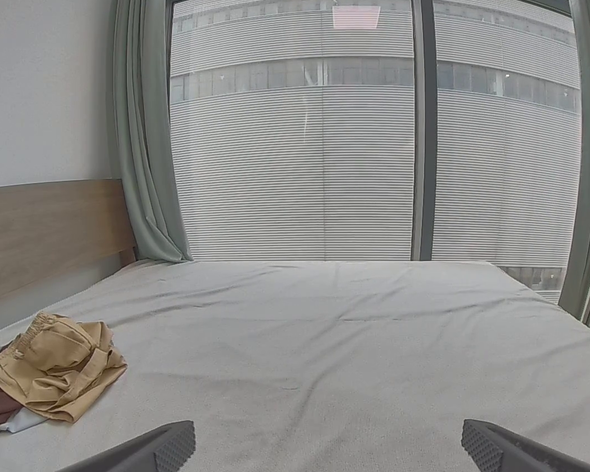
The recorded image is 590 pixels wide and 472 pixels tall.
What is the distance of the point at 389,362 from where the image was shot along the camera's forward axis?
55.6cm

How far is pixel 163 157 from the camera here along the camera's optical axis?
146.1 centimetres

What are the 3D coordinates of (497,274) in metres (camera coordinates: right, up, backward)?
(0.936, -0.155, -1.130)

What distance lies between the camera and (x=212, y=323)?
2.602 feet

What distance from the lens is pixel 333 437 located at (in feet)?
1.205

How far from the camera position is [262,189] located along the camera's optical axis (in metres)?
1.603

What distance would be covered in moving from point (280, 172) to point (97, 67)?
3.993ft

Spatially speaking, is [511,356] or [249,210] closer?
[511,356]

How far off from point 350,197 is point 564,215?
1.278 m

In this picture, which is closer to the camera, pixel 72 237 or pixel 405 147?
pixel 72 237

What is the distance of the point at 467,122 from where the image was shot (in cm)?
130.0

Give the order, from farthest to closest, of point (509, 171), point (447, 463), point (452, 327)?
point (509, 171), point (452, 327), point (447, 463)

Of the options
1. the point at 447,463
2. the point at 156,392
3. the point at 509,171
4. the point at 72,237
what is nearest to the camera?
the point at 447,463

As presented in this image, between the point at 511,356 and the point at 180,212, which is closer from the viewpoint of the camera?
the point at 511,356

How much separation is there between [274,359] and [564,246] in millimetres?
1783

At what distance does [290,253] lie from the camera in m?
1.616

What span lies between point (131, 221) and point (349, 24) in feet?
5.221

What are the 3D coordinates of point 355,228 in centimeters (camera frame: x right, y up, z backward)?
(33.1, 4.5, -155.9)

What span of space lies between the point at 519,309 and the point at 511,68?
134.0 cm

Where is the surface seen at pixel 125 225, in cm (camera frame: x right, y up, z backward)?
(-95.8, 8.2, -153.0)

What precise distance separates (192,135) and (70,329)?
1.344 m

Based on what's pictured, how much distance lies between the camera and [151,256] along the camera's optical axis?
1520 mm

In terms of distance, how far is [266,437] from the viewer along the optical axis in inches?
14.99
